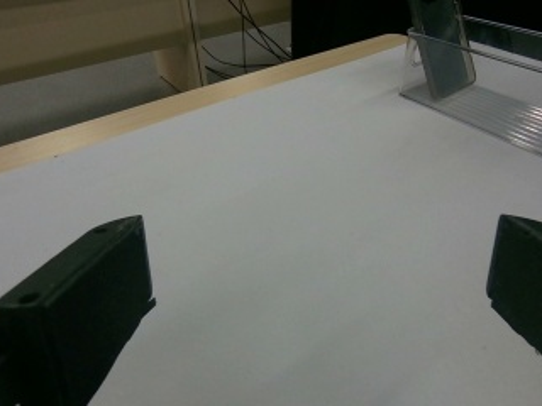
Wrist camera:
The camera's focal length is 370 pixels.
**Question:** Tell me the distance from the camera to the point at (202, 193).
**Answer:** 31.0 cm

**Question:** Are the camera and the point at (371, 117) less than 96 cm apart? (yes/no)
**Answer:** yes

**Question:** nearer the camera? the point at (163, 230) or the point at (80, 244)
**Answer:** the point at (80, 244)

